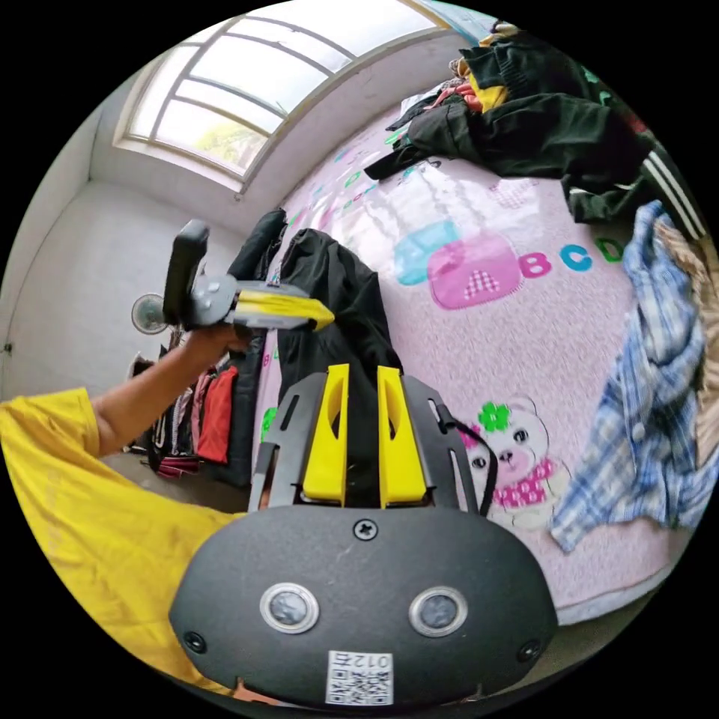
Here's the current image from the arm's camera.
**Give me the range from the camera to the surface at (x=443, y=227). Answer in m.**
0.300 metres

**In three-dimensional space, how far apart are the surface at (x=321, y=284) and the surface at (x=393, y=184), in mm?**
352 millimetres

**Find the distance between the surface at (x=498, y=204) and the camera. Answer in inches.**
9.2 inches

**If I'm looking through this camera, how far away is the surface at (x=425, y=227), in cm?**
32.7 centimetres

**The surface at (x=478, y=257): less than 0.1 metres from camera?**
no

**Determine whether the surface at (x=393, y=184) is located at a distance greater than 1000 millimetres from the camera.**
no

